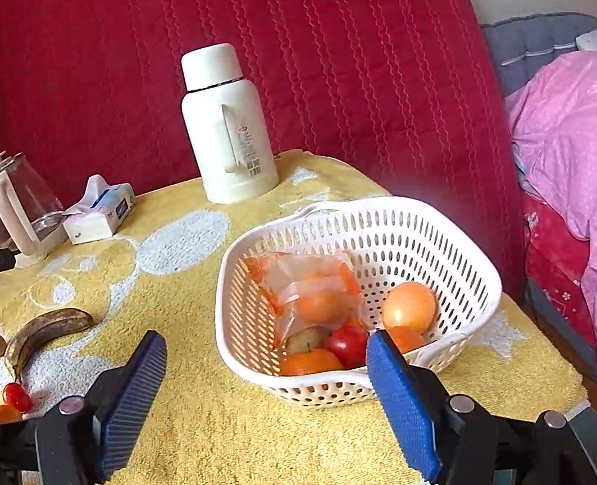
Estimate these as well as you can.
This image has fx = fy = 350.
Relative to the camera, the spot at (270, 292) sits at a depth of 24.4 centimeters.
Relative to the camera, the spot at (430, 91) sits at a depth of 92.2 centimeters.
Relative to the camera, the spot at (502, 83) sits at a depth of 110.7 centimeters.
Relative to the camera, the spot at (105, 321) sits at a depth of 31.7 centimeters.
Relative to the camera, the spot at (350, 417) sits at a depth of 19.1 centimeters.
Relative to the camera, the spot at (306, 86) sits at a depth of 89.6 centimeters.
